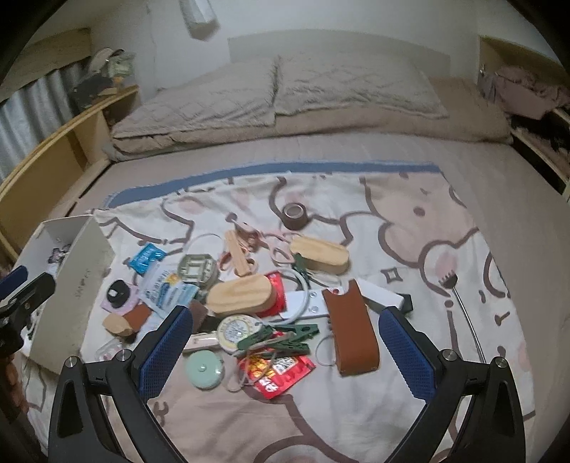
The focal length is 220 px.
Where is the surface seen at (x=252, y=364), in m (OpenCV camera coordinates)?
(-0.038, 0.133, 0.213)

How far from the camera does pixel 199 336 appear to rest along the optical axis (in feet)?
0.73

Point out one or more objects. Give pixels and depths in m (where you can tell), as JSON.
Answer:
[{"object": "brown leather case", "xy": [353, 333]}, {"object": "green clips", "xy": [285, 337], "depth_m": 0.229}]

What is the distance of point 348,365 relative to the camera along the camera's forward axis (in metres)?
0.20

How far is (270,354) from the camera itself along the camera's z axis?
0.22 m

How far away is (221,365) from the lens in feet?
0.68

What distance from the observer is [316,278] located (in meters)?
0.29

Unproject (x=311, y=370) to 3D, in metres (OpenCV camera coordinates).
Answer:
(0.028, 0.141, 0.214)

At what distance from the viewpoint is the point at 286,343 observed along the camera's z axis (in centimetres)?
22.3

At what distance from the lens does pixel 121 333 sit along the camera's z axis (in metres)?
0.20

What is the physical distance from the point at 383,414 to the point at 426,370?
190 mm

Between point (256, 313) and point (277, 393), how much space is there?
0.316 feet

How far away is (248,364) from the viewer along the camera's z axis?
0.21 m
